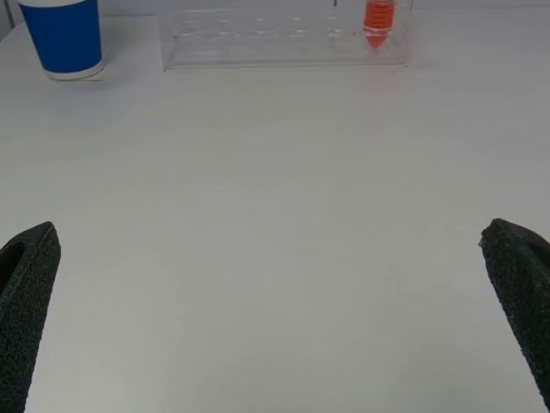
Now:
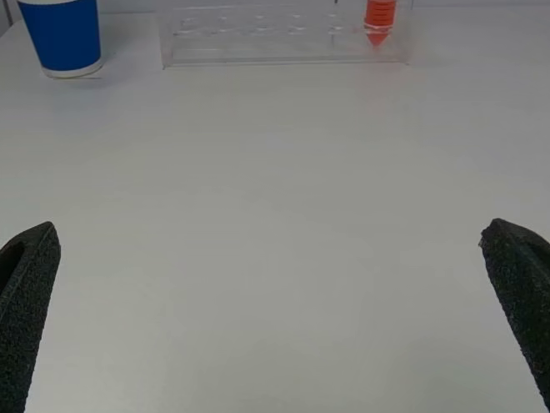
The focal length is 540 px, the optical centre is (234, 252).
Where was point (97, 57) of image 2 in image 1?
[98, 59]
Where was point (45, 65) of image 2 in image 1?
[46, 67]
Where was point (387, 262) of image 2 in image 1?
[385, 262]
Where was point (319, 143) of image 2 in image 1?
[318, 144]
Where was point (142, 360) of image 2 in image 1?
[142, 358]
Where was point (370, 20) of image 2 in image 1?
[369, 23]
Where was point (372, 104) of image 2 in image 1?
[371, 106]
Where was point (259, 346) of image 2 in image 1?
[258, 345]
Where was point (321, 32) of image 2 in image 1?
[320, 34]
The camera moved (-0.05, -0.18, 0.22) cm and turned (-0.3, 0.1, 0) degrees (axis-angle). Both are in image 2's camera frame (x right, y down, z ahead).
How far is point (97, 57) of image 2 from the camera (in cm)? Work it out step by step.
Same point in image 1: (98, 59)
Lens distortion: small
Without the rotation = (98, 59) rotated by (0.3, -0.1, 0) degrees = (97, 56)
Parallax in y = 56 - 57 = -1 px, too small to triangulate
Depth ≈ 51.5 cm
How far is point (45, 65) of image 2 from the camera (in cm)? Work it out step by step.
Same point in image 1: (46, 67)
Lens distortion: small
Without the rotation = (46, 67) rotated by (0.3, -0.1, 0) degrees = (45, 64)
Parallax in y = 64 - 65 = -1 px, too small to triangulate
Depth ≈ 51.0 cm
